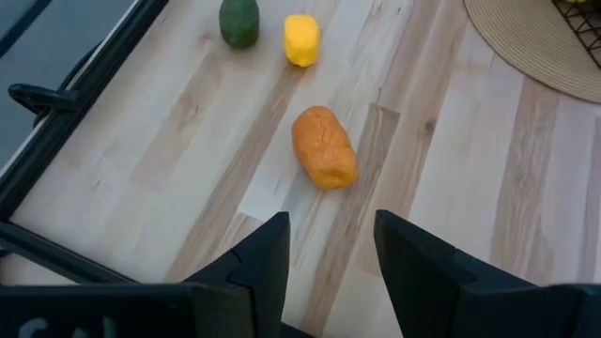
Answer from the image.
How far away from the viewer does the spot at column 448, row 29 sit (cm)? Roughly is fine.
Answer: 41 cm
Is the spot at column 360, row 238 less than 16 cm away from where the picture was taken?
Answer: no
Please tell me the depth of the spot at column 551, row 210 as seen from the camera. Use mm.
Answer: 334 mm
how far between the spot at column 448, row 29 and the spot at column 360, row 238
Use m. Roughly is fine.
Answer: 0.31 m
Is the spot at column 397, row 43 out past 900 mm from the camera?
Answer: no
